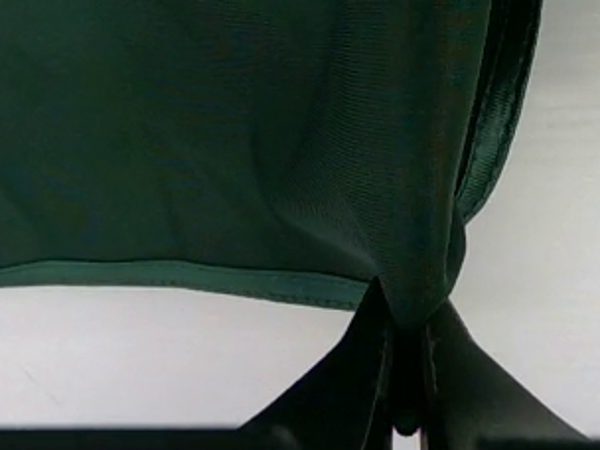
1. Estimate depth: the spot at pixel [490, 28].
Depth: 15.2 centimetres.
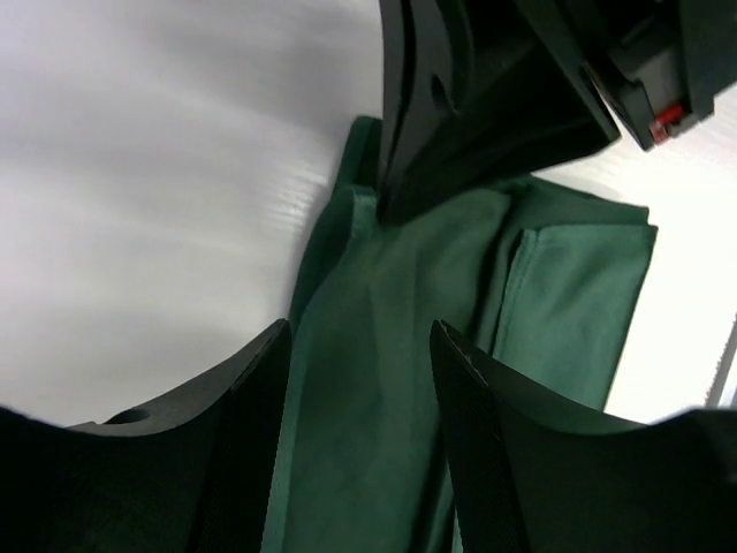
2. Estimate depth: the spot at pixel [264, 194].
Depth: 18.3 centimetres.
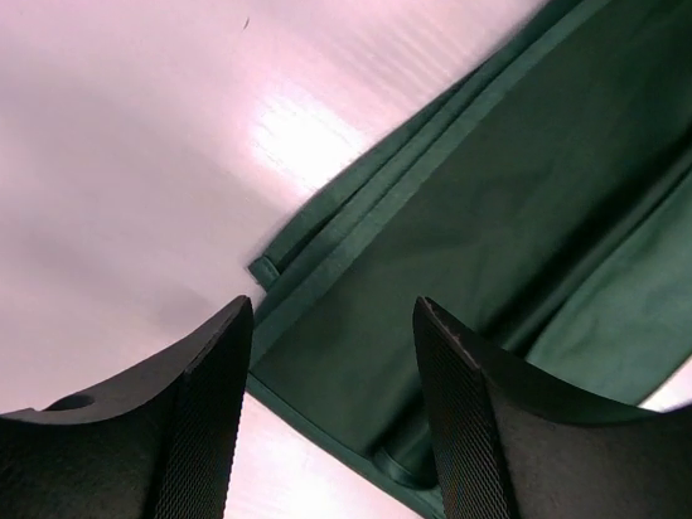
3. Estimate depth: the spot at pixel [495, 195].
Depth: 19.6 centimetres.
